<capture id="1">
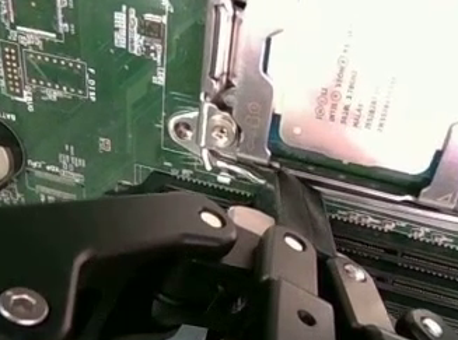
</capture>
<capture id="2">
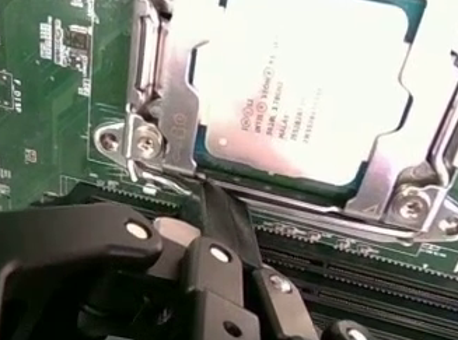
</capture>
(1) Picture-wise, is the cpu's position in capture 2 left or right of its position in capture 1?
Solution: left
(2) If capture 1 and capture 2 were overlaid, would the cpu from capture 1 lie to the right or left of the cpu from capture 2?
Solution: right
